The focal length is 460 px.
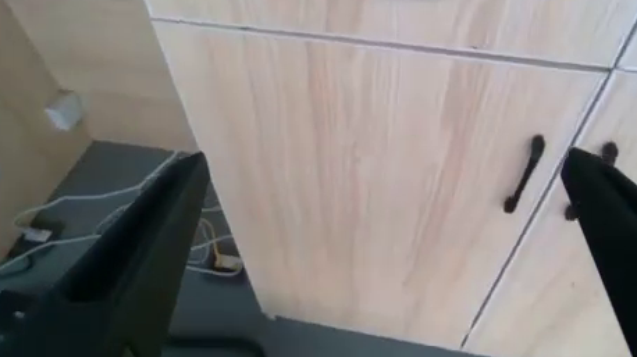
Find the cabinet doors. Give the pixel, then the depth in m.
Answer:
(372, 172), 0.585 m

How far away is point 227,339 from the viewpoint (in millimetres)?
1109

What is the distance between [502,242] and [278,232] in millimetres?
357

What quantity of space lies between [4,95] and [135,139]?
0.359 m

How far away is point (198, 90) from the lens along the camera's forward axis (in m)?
0.537

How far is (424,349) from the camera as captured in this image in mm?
1043

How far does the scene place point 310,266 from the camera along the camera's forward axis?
0.845m

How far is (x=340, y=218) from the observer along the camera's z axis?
2.259 ft

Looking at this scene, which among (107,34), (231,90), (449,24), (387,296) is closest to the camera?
(449,24)

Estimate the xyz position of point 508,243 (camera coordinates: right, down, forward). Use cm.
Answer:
(28.0, 9.6, 64.6)

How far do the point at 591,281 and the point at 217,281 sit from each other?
2.828 ft

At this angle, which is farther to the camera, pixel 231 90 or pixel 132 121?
pixel 132 121

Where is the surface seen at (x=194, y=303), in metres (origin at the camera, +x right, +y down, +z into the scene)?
(-0.308, 0.314, 1.162)

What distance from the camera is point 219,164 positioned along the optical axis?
0.643 meters

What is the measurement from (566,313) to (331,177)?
20.85 inches

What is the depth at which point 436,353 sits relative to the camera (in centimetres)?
103.5

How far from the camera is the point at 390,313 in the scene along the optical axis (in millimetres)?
944

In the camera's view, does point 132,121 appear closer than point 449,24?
No
